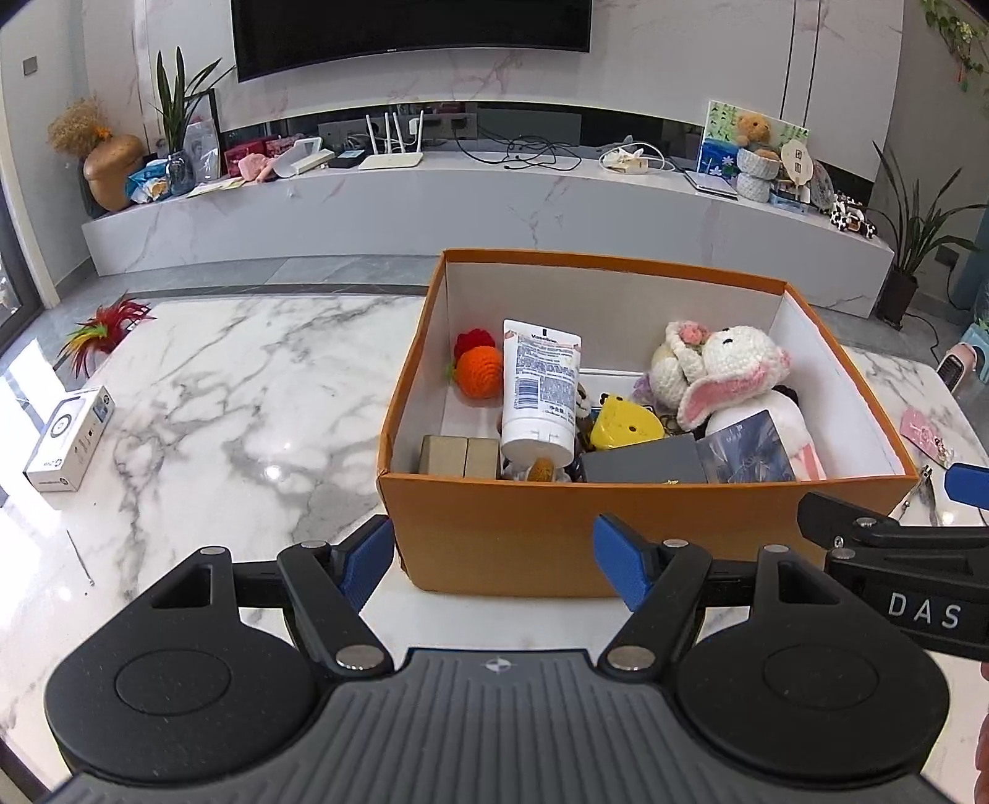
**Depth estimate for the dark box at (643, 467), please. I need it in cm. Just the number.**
26.3

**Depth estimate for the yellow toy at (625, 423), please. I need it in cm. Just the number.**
31.1

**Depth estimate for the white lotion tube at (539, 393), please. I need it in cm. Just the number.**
27.3

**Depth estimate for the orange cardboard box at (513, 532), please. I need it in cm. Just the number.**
20.6

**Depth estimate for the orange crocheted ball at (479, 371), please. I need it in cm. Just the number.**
35.5

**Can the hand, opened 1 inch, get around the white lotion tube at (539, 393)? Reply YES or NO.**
NO

